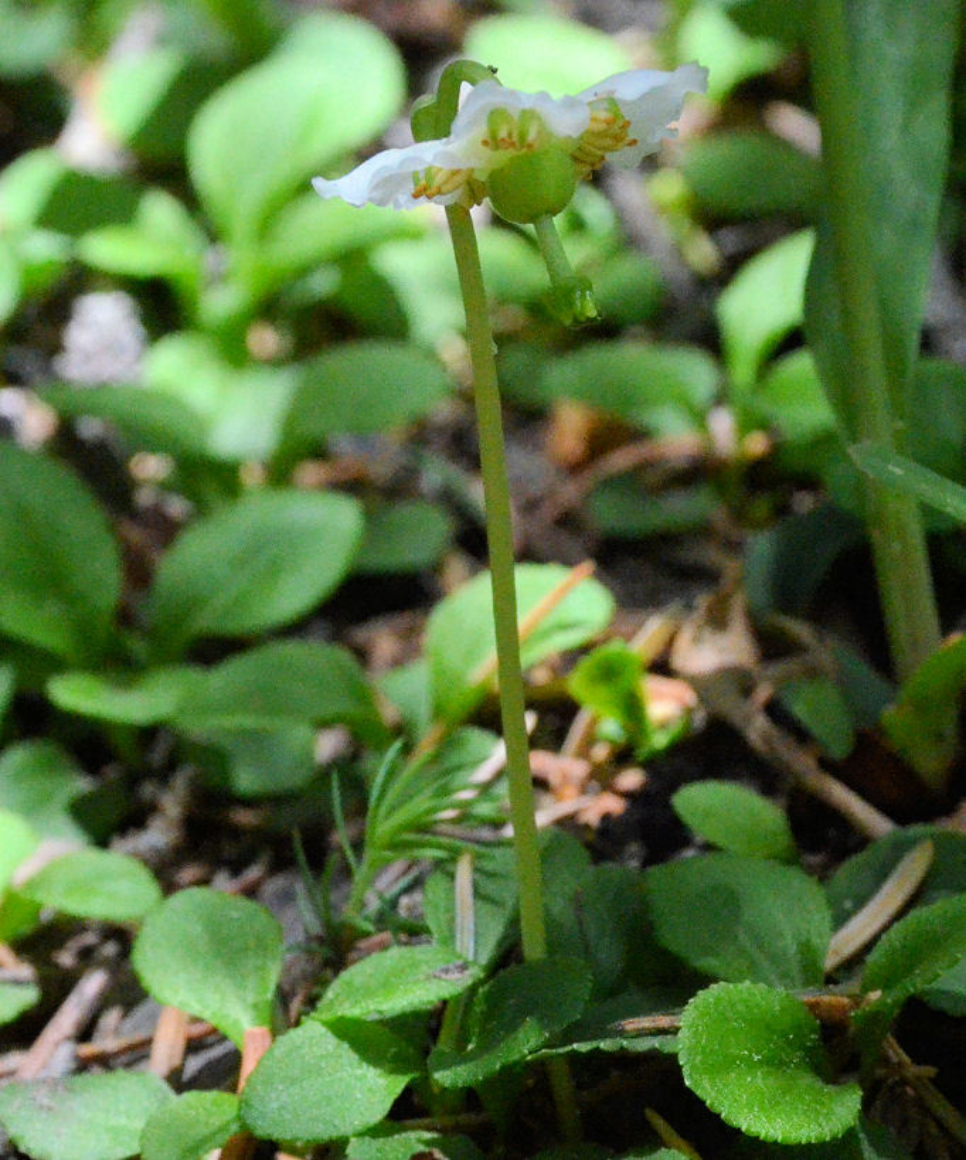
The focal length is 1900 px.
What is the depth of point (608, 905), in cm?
12.2
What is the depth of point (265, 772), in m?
0.148
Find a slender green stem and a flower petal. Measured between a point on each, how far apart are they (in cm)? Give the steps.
Slender green stem: at (503, 623), depth ≈ 10.6 cm
Flower petal: at (514, 104), depth ≈ 9.3 cm
Difference in the image plane ≈ 2.6 cm
Depth difference = 10.6 - 9.3 = 1.3 cm
Distance = sqrt(difference in the image plane^2 + depth difference^2) = sqrt(2.6^2 + 1.3^2) = 2.9 cm
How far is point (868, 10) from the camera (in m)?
0.132
